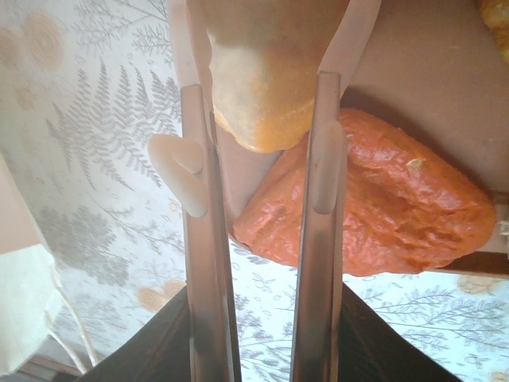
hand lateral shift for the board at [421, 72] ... 8 centimetres to the right
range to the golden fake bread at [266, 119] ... 14 centimetres
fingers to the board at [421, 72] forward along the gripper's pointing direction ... 10 centimetres
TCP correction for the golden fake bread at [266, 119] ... 0 centimetres to the right; 4 centimetres up
